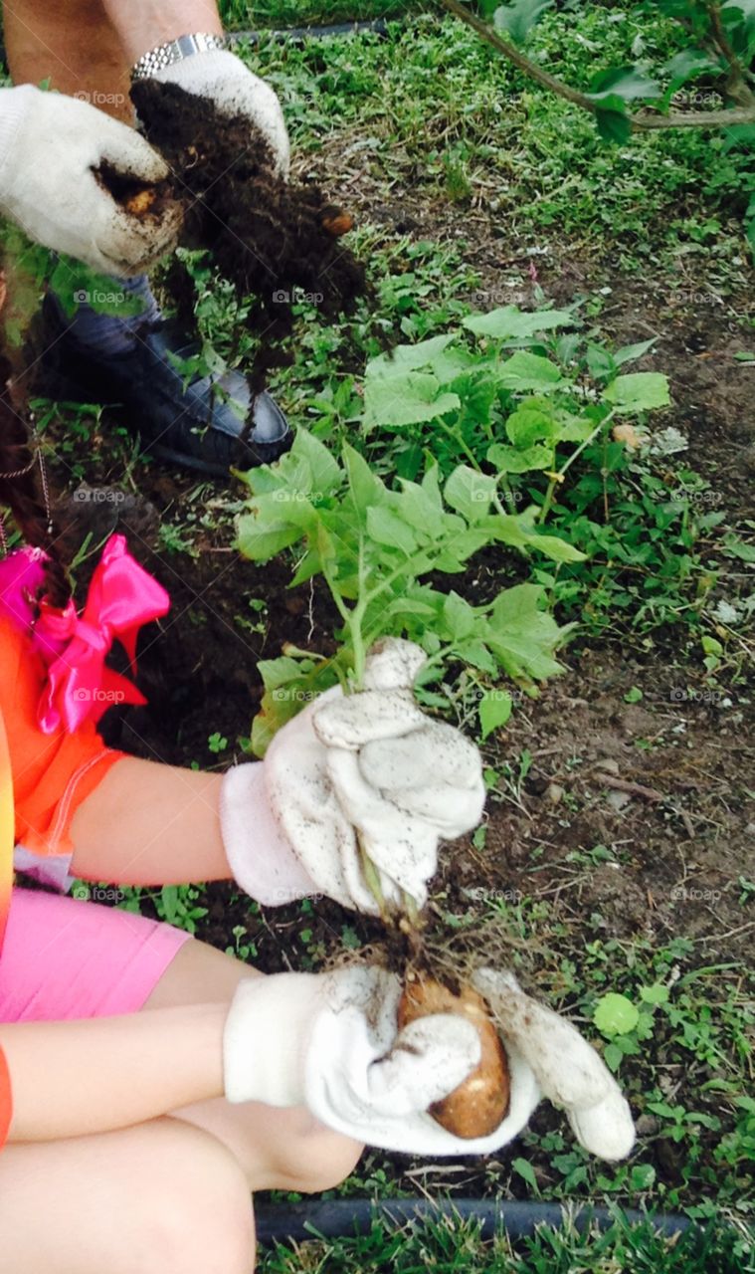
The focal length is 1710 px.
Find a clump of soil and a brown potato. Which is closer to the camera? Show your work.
Clump of soil: at (249, 219), depth: about 104.2 cm
Brown potato: at (484, 1079), depth: about 92.8 cm
Comparison: 92.8 < 104.2
Closer to the camera: brown potato
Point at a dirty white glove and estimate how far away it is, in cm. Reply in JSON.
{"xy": [403, 1068], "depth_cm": 89.8}
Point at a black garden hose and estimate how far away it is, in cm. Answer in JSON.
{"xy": [431, 1210], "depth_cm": 104.8}
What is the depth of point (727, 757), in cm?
123.3
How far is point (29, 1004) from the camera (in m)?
0.99
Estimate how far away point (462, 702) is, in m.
1.28
